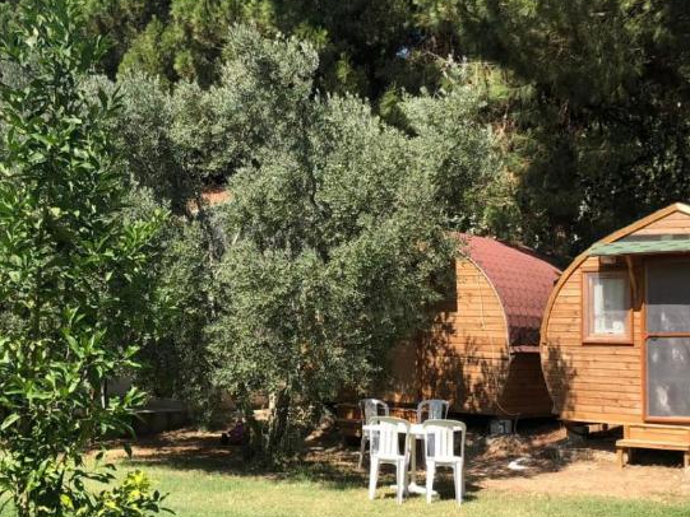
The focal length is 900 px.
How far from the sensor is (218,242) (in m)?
16.1

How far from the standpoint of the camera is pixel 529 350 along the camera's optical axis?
17.8 meters

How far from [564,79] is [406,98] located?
355 cm

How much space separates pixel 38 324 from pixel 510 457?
41.3 feet

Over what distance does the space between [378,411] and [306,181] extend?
201 inches

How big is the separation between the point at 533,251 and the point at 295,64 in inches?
351

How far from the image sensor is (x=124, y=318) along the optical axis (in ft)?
15.9

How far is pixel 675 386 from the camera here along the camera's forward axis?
47.9 ft

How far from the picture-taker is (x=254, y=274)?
13.0 m

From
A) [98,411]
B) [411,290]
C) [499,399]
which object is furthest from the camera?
[499,399]

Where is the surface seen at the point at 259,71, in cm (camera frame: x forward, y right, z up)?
(1500, -145, 315)

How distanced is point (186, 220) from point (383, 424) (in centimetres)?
574

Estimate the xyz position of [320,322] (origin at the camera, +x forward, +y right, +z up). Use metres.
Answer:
(13.45, -0.38, -0.96)

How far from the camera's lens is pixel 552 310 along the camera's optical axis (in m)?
16.0

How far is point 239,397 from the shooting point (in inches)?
572

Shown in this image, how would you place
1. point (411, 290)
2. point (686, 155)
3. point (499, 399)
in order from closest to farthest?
1. point (411, 290)
2. point (499, 399)
3. point (686, 155)

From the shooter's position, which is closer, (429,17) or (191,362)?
(191,362)

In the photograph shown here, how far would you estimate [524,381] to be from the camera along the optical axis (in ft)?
58.9

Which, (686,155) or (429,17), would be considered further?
(686,155)

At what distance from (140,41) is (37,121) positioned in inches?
722

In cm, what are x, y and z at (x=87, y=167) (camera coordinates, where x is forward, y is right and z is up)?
(458, -135, 48)

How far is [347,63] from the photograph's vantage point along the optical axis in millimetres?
20378

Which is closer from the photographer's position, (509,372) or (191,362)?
(191,362)
